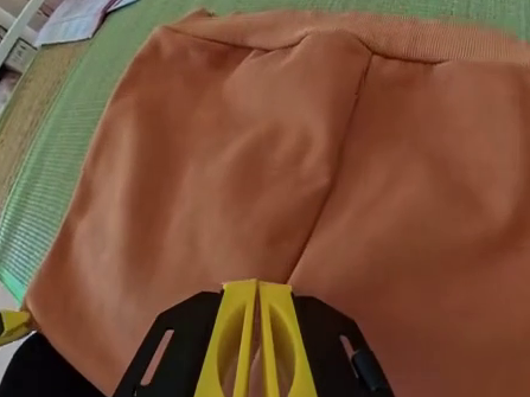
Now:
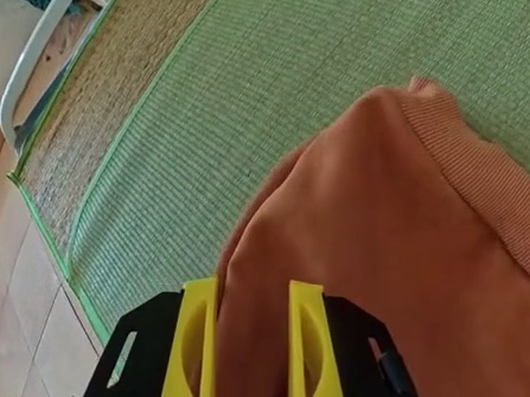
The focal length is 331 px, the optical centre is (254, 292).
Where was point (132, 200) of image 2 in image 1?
[39, 183]
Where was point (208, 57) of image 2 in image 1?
[85, 78]
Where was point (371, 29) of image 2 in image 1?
[177, 18]
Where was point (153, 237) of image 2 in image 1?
[54, 194]
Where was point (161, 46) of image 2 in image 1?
[56, 89]
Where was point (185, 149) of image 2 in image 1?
[73, 132]
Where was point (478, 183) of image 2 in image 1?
[227, 29]
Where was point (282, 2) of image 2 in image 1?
[127, 31]
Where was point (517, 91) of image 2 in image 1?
[263, 0]
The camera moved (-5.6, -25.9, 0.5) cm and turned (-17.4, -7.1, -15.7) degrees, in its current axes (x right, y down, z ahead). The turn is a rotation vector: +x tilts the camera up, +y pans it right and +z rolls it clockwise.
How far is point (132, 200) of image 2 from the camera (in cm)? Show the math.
Match in image 1: (39, 183)
Lens distortion: too large to triangulate
Estimated depth ≈ 38.3 cm
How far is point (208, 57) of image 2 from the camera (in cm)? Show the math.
Match in image 1: (85, 78)
Lens distortion: too large to triangulate
Estimated depth ≈ 32.8 cm
